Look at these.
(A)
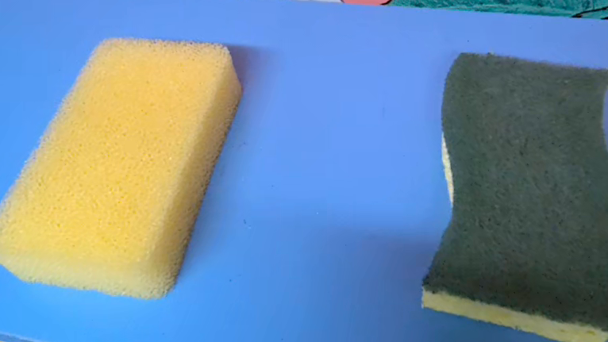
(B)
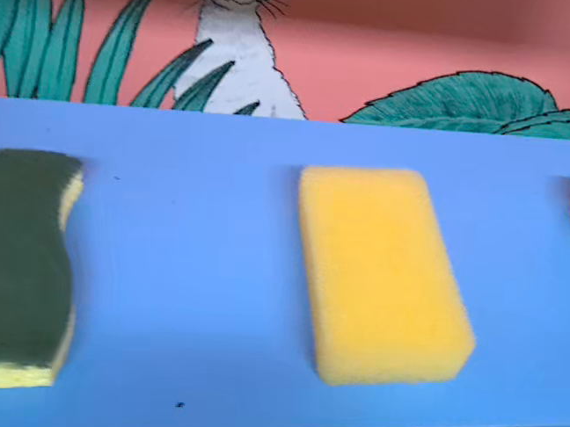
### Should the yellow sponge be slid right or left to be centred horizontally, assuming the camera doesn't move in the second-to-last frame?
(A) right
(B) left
A

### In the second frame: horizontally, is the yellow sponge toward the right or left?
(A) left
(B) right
B

